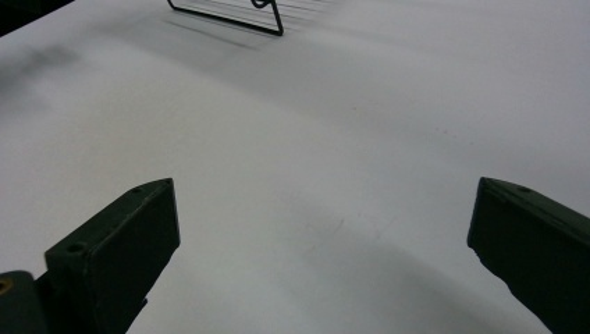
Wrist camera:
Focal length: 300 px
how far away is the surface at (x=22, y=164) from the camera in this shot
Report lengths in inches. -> 9.6
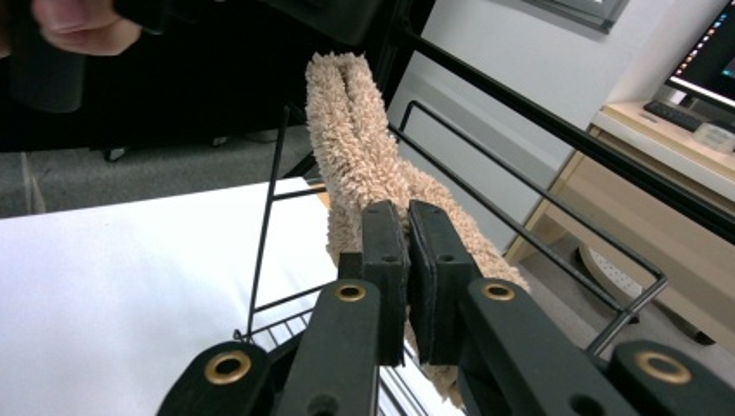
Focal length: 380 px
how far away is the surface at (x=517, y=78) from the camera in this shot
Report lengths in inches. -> 51.4
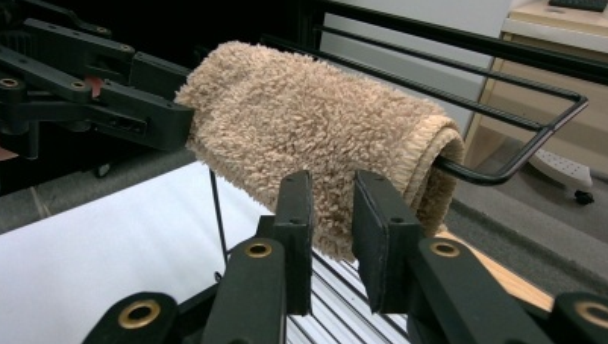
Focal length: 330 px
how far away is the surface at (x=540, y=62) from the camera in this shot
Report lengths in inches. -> 31.9
